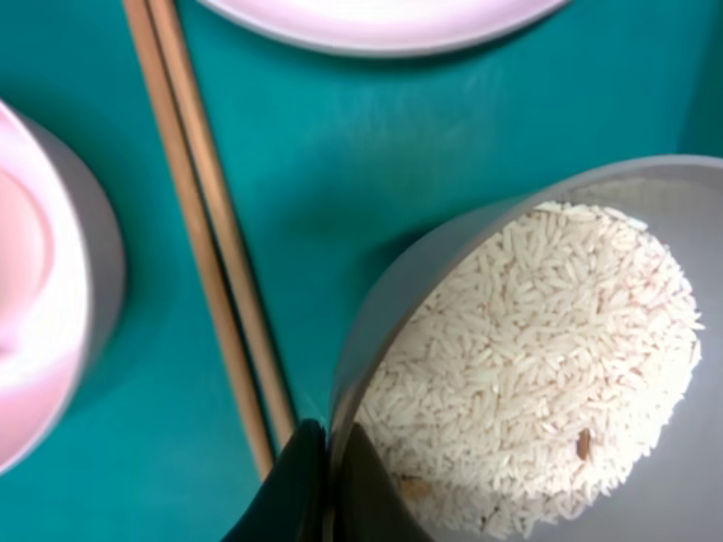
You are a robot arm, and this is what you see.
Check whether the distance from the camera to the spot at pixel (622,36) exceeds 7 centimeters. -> yes
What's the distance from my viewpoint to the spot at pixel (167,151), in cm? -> about 15.0 centimeters
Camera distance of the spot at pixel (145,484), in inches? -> about 6.9 inches
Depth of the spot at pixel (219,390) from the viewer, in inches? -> about 6.7 inches
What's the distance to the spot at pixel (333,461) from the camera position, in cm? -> about 7.9 centimeters
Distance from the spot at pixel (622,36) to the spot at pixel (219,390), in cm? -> about 17.7 centimeters
